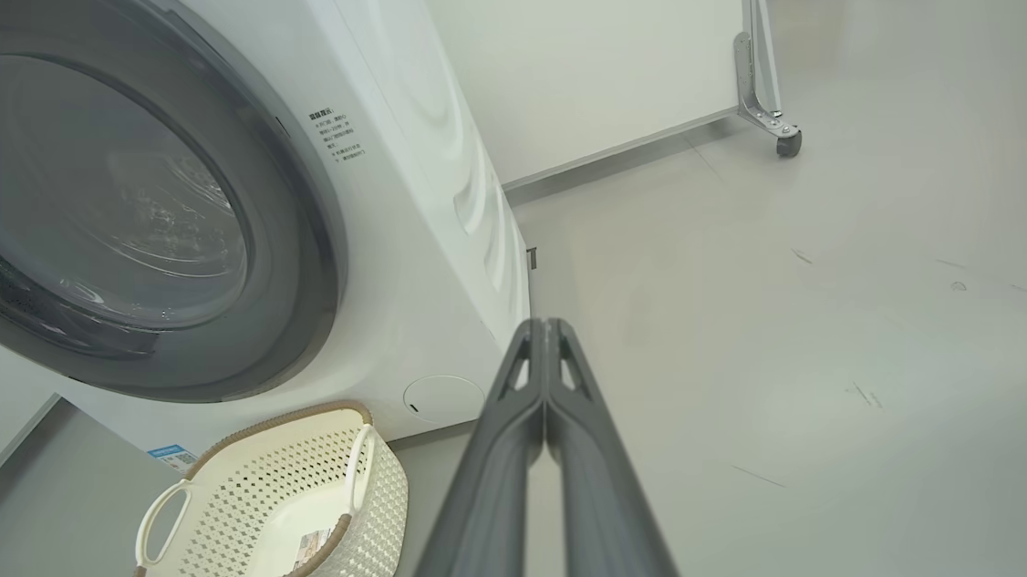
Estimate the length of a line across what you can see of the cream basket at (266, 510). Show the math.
Physical span ≈ 31.5 cm
Opposite edges: (148, 510), (406, 510)
Span in the image = 406 - 148 = 258 px
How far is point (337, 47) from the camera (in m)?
0.35
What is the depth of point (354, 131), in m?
0.39
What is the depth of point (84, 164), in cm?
42.6
